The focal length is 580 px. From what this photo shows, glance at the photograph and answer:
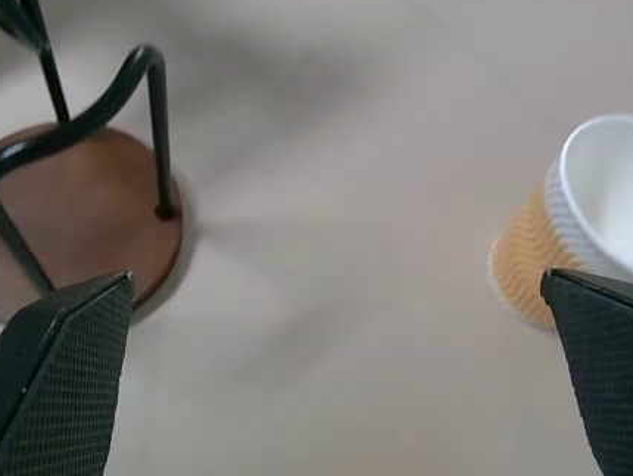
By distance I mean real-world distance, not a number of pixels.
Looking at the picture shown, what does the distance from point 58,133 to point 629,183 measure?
0.780ft

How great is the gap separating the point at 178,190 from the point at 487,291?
16.1cm

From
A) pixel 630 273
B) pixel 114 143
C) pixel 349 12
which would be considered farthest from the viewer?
pixel 349 12

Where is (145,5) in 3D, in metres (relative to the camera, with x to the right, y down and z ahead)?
(-0.097, -0.132, 0.320)

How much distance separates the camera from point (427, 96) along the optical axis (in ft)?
1.114

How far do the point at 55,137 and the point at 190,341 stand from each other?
0.135 m

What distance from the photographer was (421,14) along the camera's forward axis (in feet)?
1.205

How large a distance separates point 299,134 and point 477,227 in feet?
0.345

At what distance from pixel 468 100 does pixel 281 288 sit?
0.165 metres

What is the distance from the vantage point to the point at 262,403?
0.815ft

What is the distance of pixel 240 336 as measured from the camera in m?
0.258

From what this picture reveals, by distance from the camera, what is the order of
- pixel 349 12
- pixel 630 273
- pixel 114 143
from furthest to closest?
1. pixel 349 12
2. pixel 114 143
3. pixel 630 273

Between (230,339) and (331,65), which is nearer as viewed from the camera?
(230,339)

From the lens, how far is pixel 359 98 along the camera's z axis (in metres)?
0.328

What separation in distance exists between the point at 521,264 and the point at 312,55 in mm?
165

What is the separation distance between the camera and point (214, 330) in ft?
0.842

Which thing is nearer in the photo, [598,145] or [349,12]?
[598,145]

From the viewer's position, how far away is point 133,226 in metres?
0.261

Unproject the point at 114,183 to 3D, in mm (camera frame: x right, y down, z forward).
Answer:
(-95, -26, 268)

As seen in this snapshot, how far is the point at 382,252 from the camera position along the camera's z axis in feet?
0.954

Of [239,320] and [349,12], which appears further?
[349,12]

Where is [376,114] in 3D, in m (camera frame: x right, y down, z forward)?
(0.033, -0.069, 0.326)

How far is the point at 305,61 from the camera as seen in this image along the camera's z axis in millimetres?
330
